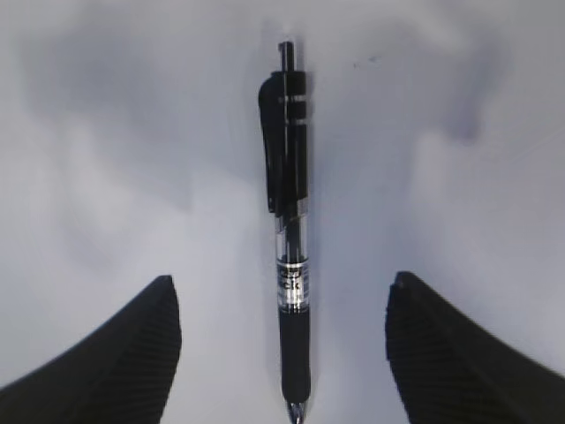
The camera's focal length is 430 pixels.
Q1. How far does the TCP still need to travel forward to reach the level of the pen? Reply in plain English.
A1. That'd be 4.1 cm.

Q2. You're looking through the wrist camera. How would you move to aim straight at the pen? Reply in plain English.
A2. 0.2 cm to the right and 4.6 cm up, roughly.

